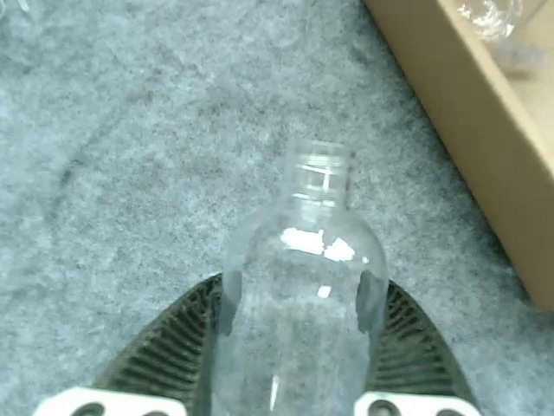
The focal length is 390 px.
Input: So how far away from us is the cardboard box at pixel (467,112) in this picture?
Output: 5.2 inches
Input: Which is at a greater distance from the camera, the spot at pixel (152,66) or the spot at pixel (39,349)?
Output: the spot at pixel (152,66)
Input: I'm trying to figure out if the spot at pixel (511,372) or the spot at pixel (396,86) is closer to the camera. Which?
Output: the spot at pixel (511,372)
Input: Straight-line distance, the spot at pixel (511,372) to the cardboard box at pixel (467,112)?
Output: 3.5 inches
Input: Measure the spot at pixel (383,207) to the spot at pixel (158,167), straight line.
Output: 3.5 inches
Input: What's the camera depth reading for the spot at pixel (50,28)?
Output: 6.6 inches
Input: How far off is the spot at pixel (158,167) from whoever took this picture?
Output: 6.0 inches
Input: How far does the spot at pixel (396,86) sit from the spot at pixel (152,66)?
Output: 4.0 inches
